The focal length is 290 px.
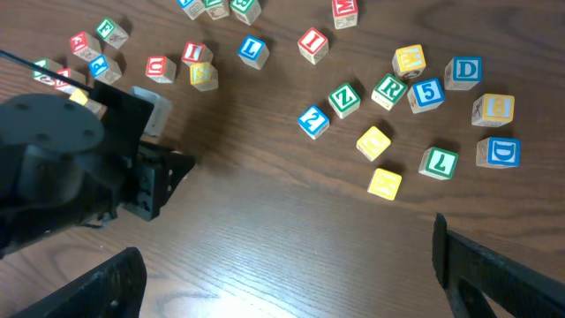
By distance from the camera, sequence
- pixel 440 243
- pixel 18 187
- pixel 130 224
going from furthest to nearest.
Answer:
pixel 130 224, pixel 18 187, pixel 440 243

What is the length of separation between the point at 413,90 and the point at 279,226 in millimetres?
242

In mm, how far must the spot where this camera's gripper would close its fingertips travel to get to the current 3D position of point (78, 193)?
227

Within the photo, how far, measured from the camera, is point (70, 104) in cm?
21.5

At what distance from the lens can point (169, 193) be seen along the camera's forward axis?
33.9cm

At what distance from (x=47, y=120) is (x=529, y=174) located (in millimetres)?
476

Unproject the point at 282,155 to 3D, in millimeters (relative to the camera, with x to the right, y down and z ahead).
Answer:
(3, -4, 400)

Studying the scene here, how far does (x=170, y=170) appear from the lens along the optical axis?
1.073 feet

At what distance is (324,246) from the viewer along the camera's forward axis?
0.37 meters

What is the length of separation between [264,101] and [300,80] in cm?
5.9

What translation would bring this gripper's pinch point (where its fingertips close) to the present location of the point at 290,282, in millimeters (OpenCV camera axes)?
(14, 129, 281)

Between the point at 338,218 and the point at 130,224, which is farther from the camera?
the point at 130,224

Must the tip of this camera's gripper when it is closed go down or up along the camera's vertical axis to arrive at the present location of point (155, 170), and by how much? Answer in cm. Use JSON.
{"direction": "up", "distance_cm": 2.2}

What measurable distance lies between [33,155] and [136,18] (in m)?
0.40

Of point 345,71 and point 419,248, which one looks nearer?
point 419,248

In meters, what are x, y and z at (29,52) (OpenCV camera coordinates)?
(-0.465, -0.195, 0.528)

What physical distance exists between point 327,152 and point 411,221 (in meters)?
0.14

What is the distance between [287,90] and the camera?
0.41 meters

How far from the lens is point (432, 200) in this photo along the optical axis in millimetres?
352

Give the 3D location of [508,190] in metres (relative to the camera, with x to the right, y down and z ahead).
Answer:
(0.271, 0.039, 0.336)

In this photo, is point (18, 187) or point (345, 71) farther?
point (345, 71)

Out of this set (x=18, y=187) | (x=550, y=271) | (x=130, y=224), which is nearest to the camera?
(x=18, y=187)

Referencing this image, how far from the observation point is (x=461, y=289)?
82 mm

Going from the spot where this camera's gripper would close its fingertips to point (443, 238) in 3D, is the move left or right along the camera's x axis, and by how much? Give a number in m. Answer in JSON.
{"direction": "right", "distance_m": 0.052}

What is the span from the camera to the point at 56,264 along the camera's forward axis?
45.6cm

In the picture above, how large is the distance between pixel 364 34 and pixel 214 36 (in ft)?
0.74

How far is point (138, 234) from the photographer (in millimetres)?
432
